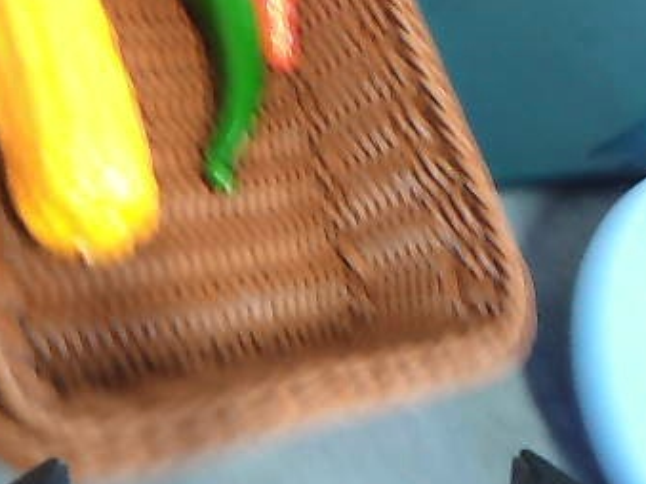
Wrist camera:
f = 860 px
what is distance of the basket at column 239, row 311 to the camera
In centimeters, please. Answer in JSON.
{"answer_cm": 31.7}

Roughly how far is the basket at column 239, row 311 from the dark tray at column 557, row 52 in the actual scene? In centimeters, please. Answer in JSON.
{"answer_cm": 25.8}

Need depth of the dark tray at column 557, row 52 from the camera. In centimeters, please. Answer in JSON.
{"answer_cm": 47.7}

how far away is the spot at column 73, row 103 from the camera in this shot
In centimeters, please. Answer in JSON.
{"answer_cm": 26.1}

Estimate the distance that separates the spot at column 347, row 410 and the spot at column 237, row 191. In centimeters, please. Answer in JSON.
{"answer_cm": 11.0}

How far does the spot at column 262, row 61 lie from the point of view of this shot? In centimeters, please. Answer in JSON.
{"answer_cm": 34.8}

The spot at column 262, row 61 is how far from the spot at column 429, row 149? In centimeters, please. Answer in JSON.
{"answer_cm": 7.6}

